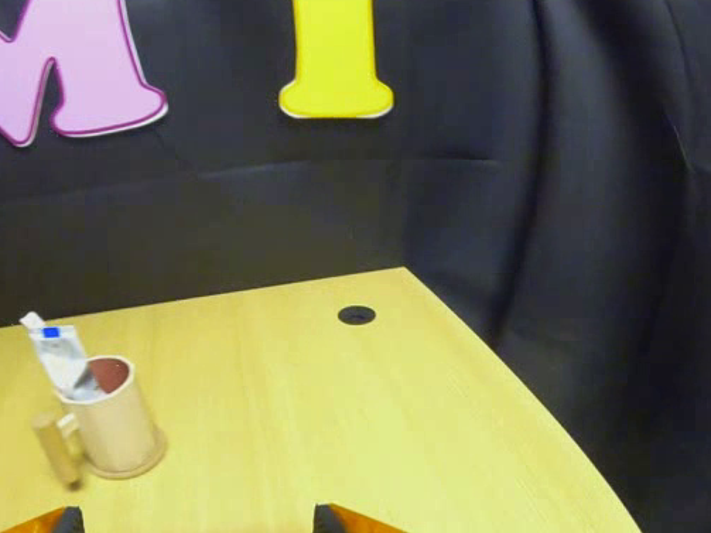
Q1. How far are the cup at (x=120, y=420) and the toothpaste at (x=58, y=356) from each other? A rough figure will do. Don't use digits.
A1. Nine centimetres.

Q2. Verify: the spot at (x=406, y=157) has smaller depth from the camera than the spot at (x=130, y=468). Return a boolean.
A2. False

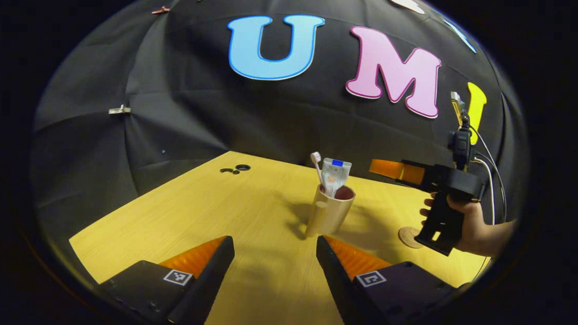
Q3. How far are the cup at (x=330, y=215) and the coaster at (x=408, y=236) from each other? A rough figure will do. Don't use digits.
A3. Twenty-three centimetres.

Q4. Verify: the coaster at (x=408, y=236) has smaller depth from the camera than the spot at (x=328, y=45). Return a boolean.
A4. True

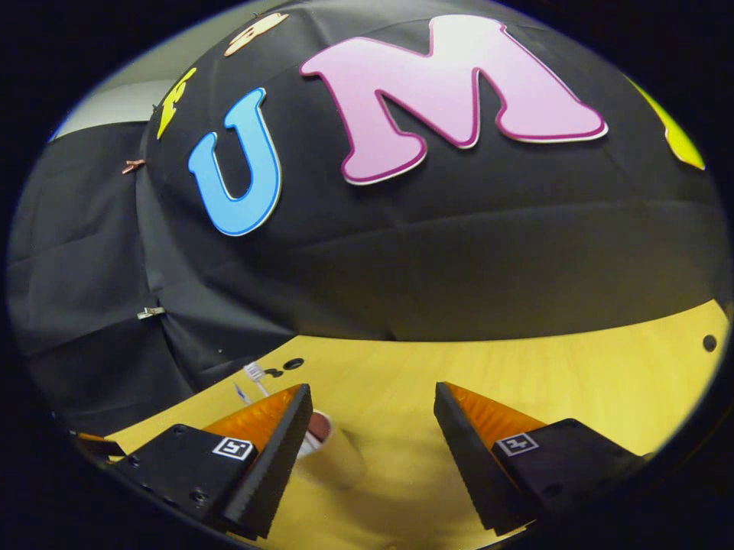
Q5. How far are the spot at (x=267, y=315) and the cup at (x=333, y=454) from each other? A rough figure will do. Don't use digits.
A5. Fifty-three centimetres.

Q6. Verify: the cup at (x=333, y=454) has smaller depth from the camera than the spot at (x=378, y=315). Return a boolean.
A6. True

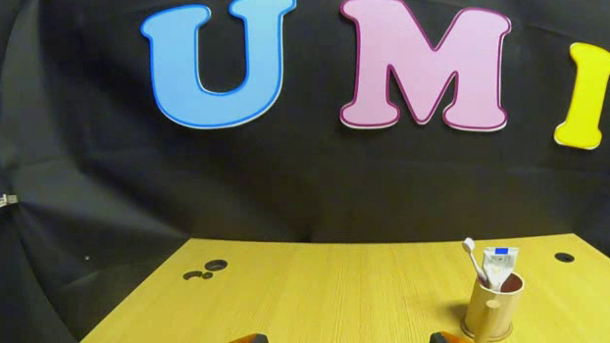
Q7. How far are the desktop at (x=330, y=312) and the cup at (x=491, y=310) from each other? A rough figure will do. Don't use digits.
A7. Twenty-six centimetres.

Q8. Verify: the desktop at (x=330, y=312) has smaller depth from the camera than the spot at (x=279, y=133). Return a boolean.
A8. True

